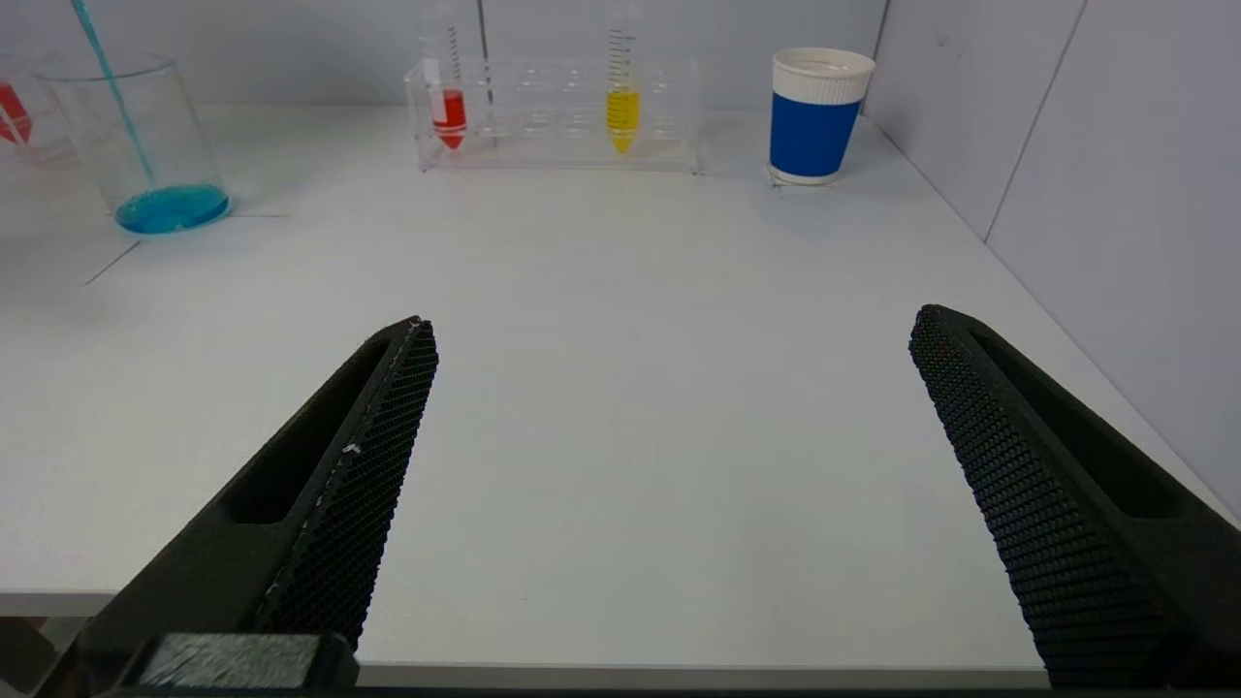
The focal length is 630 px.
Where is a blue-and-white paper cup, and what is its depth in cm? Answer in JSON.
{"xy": [820, 79], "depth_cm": 46.0}
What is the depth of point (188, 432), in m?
0.30
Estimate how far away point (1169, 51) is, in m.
0.30
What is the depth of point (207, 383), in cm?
32.4
